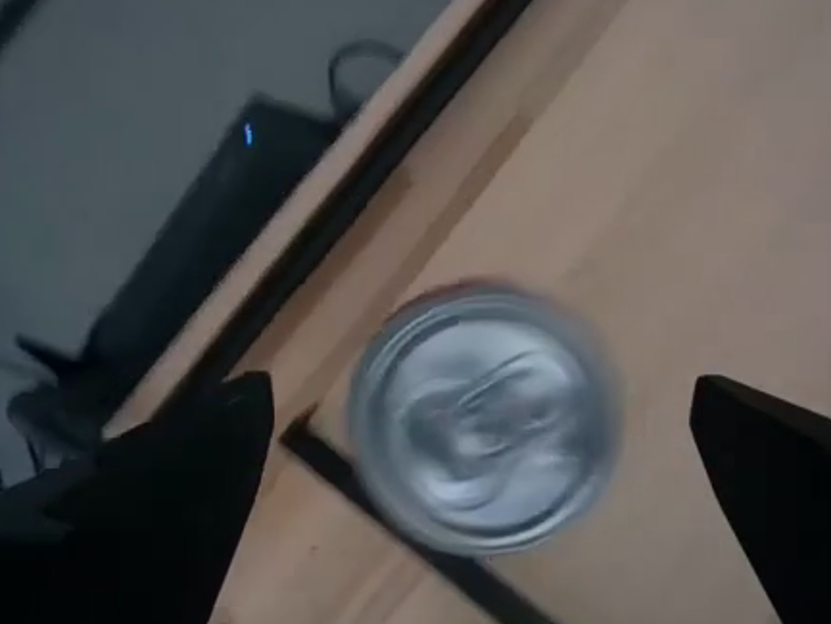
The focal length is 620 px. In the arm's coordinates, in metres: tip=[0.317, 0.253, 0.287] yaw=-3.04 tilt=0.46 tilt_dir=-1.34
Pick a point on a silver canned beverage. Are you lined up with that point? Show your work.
Silver canned beverage: at (486, 394)
Spot straight below the gripper: (487, 400)
Error right in the picture ≈ -0.001 m
Error up in the picture ≈ 0.001 m
Picture right, in the arm's axes = (cos(yaw), sin(yaw)) = (cos(-3.04), sin(-3.04)) = (-0.995, -0.101)
Picture up, in the arm's axes = (-sin(yaw), cos(yaw)) = (0.101, -0.995)
Move = error right × picture right + error up × picture up = -0.001 × (-0.995, -0.101) + 0.001 × (0.101, -0.995) = (0.001, -0.001) m
Target = tip + move = (0.317, 0.253) + (0.001, -0.001) = (0.318, 0.252) m
Distance to move = √(0.001² + (-0.001)²) = 0.001 m
Lined up (within 0.02 m)? 0.001 < 0.02, so yes
